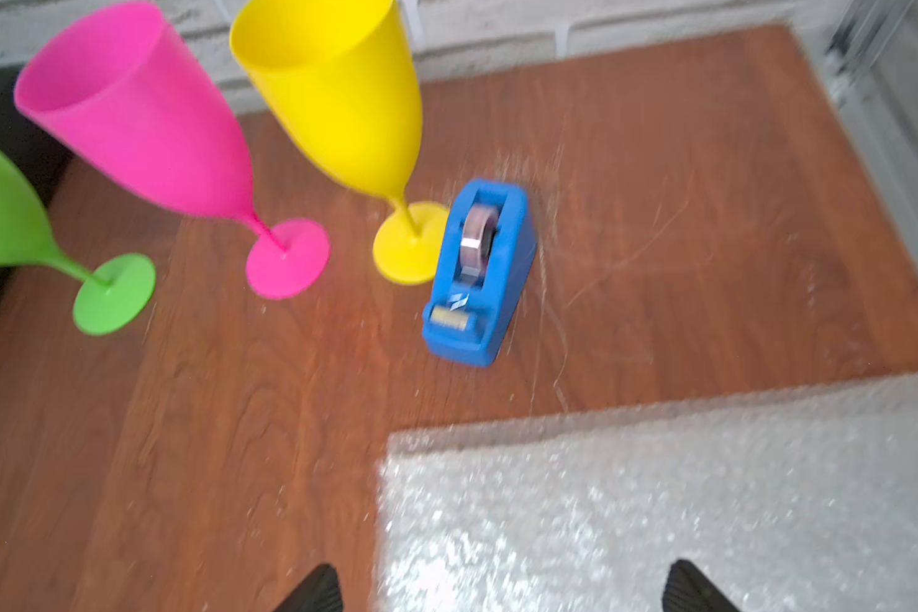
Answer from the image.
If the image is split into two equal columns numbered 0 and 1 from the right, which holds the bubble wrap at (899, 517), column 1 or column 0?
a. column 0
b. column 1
a. column 0
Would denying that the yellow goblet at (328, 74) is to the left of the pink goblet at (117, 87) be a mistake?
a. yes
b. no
b. no
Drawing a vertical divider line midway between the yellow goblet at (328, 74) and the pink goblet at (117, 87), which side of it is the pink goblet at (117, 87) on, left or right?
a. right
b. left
b. left
